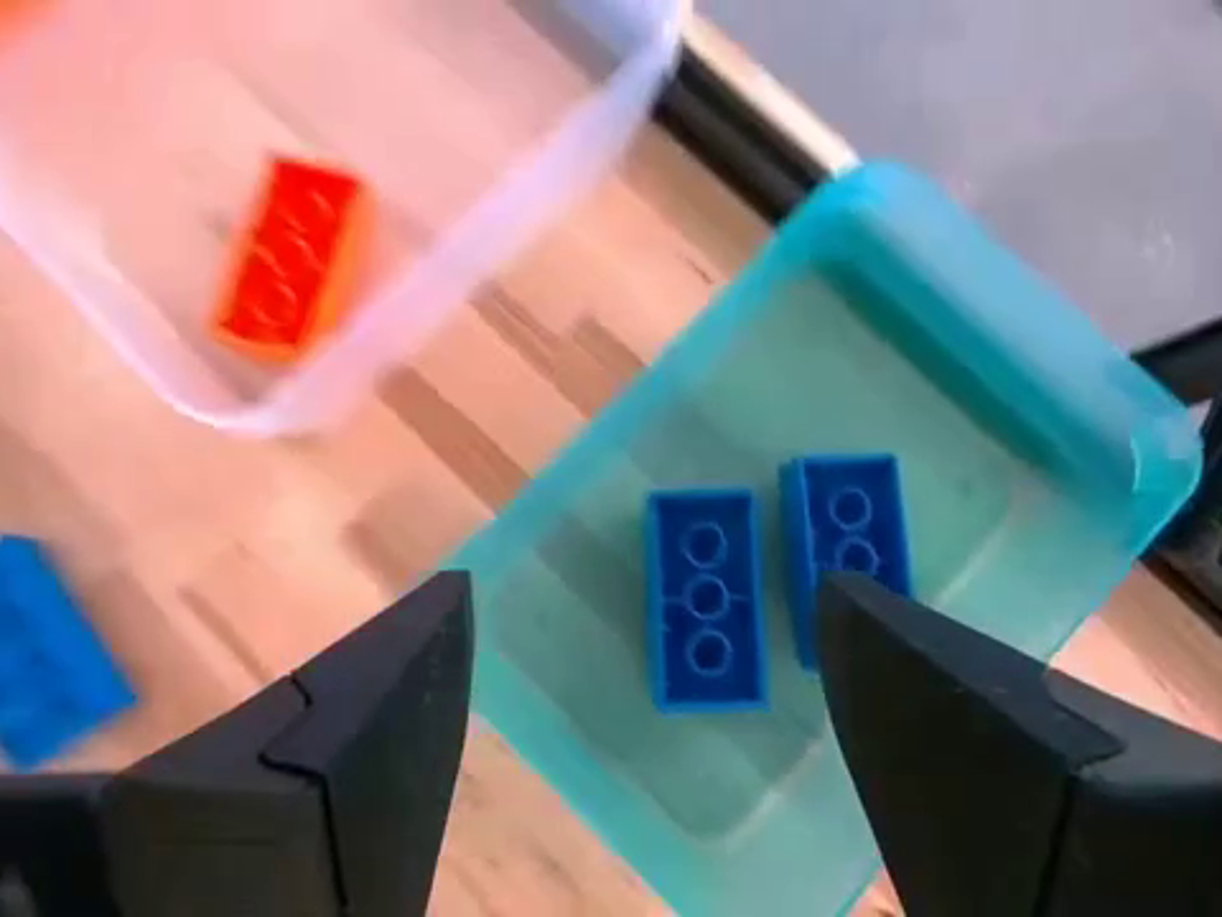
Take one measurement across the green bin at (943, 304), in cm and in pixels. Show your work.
Real span ≈ 20.8 cm
Edges: (576, 810), (1068, 300)
Span in pixels = √((1068 − 576)² + (810 − 300)²) = 709 px
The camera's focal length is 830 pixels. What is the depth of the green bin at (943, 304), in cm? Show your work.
Depth = focal length × real span / span in pixels = 830 × 20.8 / 709 = 24.3 cm
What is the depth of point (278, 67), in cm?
29.6
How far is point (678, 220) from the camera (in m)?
0.294
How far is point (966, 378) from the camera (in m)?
0.275
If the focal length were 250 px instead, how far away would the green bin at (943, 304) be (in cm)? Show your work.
Depth = focal length × real span / span in pixels = 250 × 20.8 / 709 = 7.3 cm
